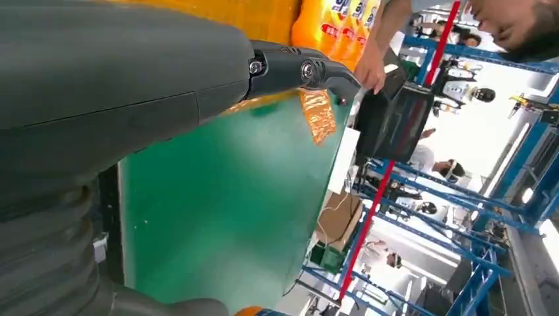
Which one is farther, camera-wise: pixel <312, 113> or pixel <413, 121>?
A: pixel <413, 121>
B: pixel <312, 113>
A
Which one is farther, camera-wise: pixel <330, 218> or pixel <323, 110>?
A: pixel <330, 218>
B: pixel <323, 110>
A
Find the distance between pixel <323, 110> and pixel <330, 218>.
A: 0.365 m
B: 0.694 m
B
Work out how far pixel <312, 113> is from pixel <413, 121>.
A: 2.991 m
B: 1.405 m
B
